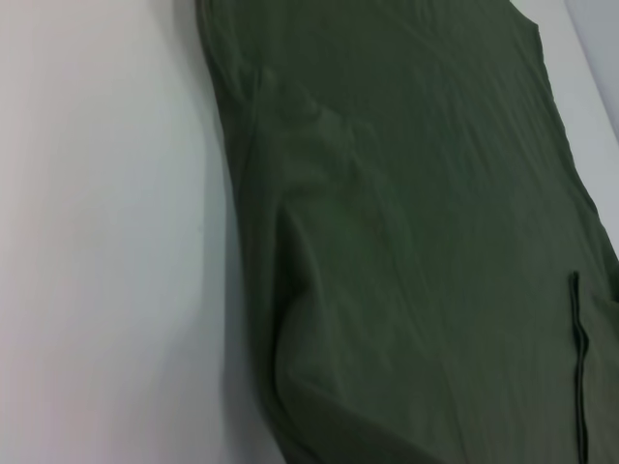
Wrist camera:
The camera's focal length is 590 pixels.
1. delta depth the surface at [609, 83] vs the surface at [496, 252]?
[1] 25.8 centimeters
[2] 54.2 centimeters
[3] 114.2 centimeters
[2] 54.2 centimeters
2. In terms of distance from the camera, does the surface at [78, 387] exceed the surface at [244, 30]?
[1] Yes
[2] No
[2] No
3. How much distance separates the camera from the shirt located at [406, 241]?
[1] 49.6 centimeters
[2] 79.0 centimeters
[3] 125.8 centimeters
[4] 31.1 centimeters
[4] 31.1 centimeters
4. Distance of the shirt located at [406, 241] relative to the surface at [391, 185]?
[1] 3.3 centimeters
[2] 1.9 centimeters
[1] 3.3 centimeters
5. What's the depth to the surface at [391, 185]?
[1] 32.2 centimeters
[2] 16.2 centimeters
[1] 32.2 centimeters
6. Estimate depth: the surface at [312, 143].
[1] 53.7 centimeters
[2] 27.6 centimeters
[2] 27.6 centimeters
7. Any idea how far the surface at [244, 30] is from the surface at [368, 222]?
[1] 6.0 centimeters
[2] 10.8 centimeters
[2] 10.8 centimeters
